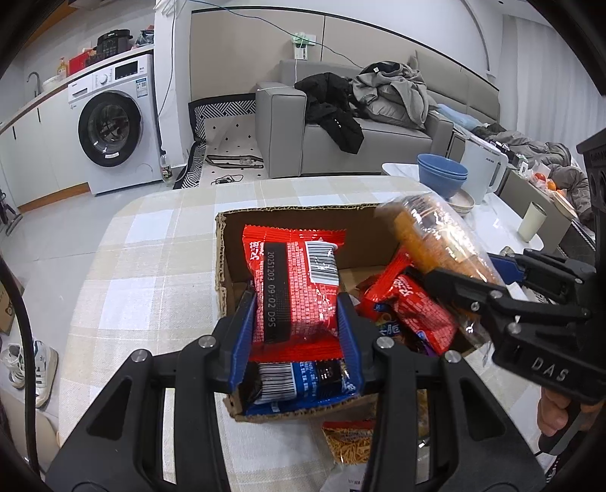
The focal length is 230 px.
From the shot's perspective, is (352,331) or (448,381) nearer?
(448,381)

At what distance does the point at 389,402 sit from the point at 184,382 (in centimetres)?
5.9

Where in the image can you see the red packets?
(417, 307)

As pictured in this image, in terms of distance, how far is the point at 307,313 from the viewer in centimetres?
11.0

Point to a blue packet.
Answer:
(299, 382)

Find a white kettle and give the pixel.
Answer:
(483, 167)

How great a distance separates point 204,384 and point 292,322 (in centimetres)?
5.7

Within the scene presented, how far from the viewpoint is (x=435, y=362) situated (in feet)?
0.228

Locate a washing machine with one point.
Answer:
(114,125)

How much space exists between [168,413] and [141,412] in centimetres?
19.7

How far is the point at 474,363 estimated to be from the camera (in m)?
0.215

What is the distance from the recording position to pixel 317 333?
0.366 feet

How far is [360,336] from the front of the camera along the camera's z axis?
8.4 cm

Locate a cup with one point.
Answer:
(532, 221)

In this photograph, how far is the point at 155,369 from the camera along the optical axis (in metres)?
0.061

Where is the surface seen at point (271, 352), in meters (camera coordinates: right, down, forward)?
(-0.014, 0.056, 0.109)

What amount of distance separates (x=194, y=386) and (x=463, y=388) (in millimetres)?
88

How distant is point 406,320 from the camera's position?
6.58 inches

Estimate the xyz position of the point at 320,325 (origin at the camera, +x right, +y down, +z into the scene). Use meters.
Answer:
(0.011, 0.041, 0.109)

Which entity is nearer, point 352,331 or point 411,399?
point 411,399

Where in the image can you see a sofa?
(391, 148)

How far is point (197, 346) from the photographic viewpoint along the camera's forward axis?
2.80 inches
